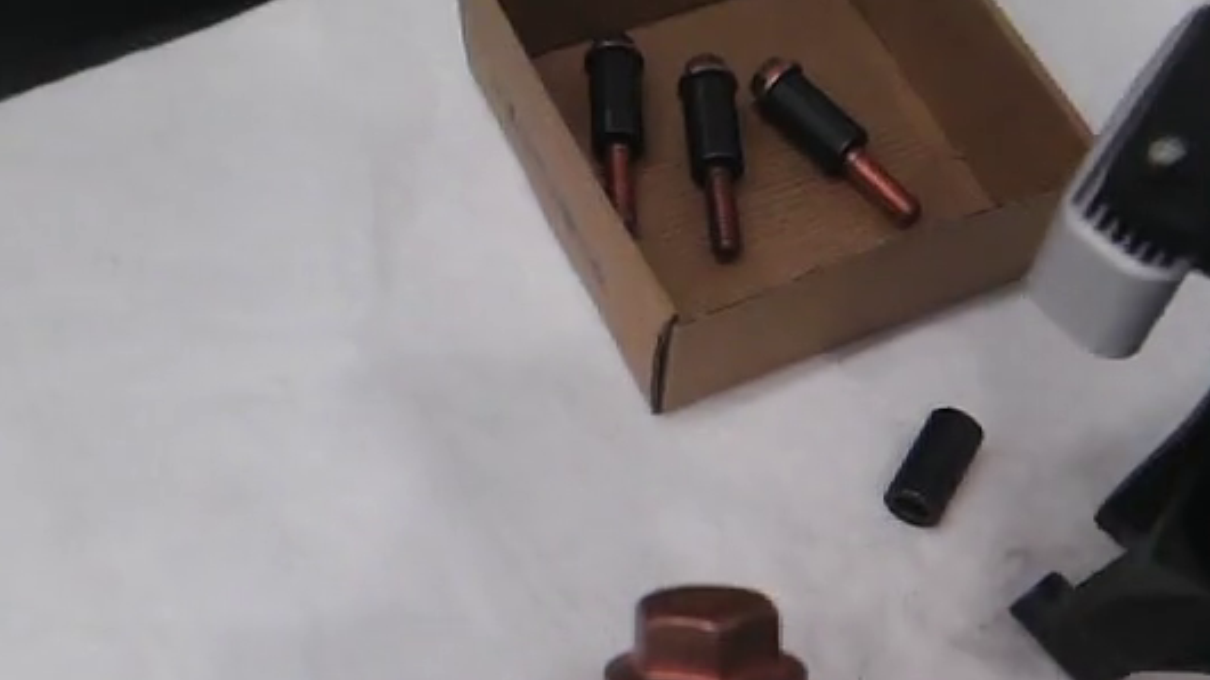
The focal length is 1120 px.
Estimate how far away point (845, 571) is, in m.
0.328
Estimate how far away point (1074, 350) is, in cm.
37.0
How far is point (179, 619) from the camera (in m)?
0.302
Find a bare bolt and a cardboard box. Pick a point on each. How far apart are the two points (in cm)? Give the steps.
Bare bolt: pixel (708, 660), depth ≈ 10.7 cm
Cardboard box: pixel (962, 112), depth ≈ 38.7 cm
Gap in the image plane ≈ 17.0 cm
Depth gap = 38.7 − 10.7 = 28.0 cm
Total distance = √(gap in the image plane² + depth gap²) = √(17.0² + 28.0²) = 32.8 cm
